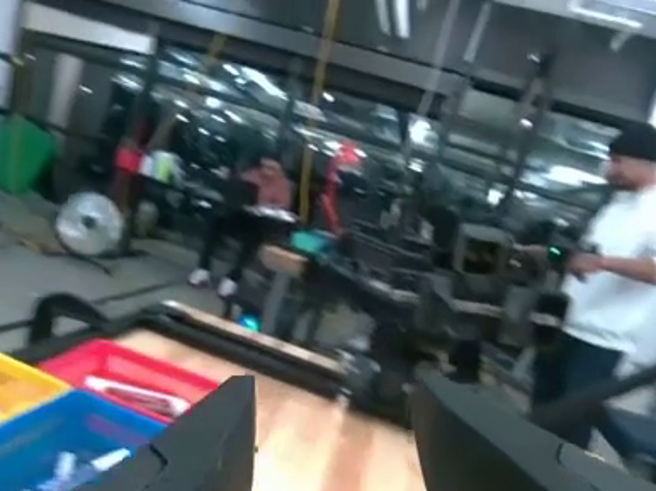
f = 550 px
**Question:** how much sideways and how much vertical for the gripper to target the blue basket at pixel <0, 464>
[cm]
**Answer:** Left: 20 cm and down: 17 cm

**Question:** How far must I push the gripper forward so the fingertips line up with the blue basket at pixel <0, 464>? [cm]
**Answer:** Approx. 21 cm

